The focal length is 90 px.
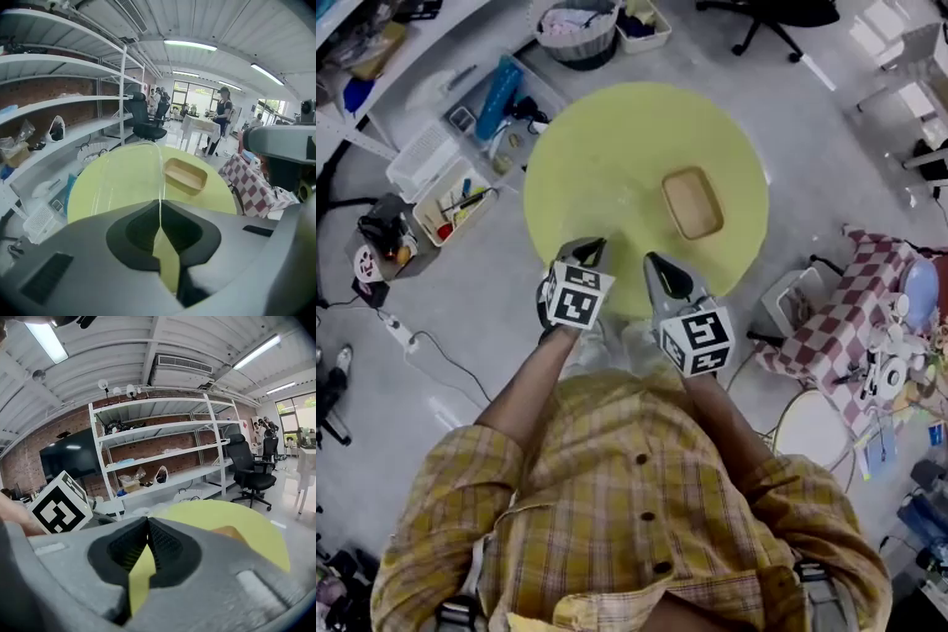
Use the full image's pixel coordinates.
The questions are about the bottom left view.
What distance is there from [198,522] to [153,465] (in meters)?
1.65

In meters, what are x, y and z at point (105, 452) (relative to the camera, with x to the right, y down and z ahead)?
(-1.013, -0.430, 1.626)

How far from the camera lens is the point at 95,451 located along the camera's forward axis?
1.21m

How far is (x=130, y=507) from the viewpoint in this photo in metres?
1.73

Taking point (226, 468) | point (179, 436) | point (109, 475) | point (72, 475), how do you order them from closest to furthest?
1. point (72, 475)
2. point (109, 475)
3. point (179, 436)
4. point (226, 468)

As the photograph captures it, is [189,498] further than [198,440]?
No

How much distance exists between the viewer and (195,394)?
2.03 m

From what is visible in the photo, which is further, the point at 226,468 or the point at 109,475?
the point at 226,468

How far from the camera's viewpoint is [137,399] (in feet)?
5.48

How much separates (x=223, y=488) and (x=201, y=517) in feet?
5.77

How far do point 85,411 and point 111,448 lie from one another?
3.417ft

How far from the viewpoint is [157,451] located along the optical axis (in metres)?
1.93

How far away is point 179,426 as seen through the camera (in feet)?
4.63

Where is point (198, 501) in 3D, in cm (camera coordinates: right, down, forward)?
(25.8, 16.7, 56.2)

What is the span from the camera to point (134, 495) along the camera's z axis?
1244mm

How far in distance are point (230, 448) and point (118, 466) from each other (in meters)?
1.76

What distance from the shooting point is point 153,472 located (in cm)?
197.9
